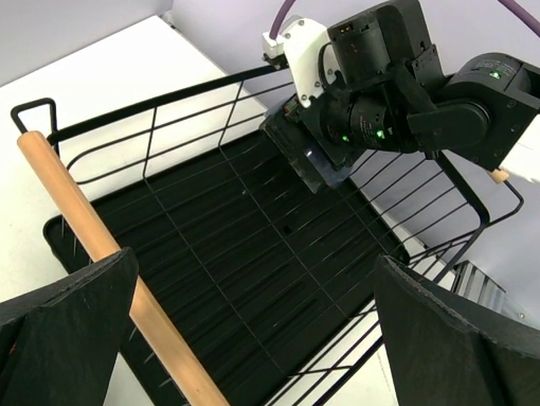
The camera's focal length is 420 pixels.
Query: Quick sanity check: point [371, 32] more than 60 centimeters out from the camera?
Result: no
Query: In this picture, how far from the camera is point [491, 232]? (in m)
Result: In camera coordinates, point [491, 232] has a depth of 0.686 meters.
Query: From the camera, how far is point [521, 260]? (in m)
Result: From the lens, point [521, 260] is about 0.687 meters away.
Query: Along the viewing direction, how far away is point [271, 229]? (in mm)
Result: The camera sees point [271, 229] at a depth of 565 millimeters.
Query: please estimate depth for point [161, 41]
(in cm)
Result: The distance from the camera to point [161, 41] is 69.7 centimeters.
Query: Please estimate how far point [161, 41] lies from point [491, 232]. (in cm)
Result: The distance from point [161, 41] to point [491, 232] is 63.8 centimeters.
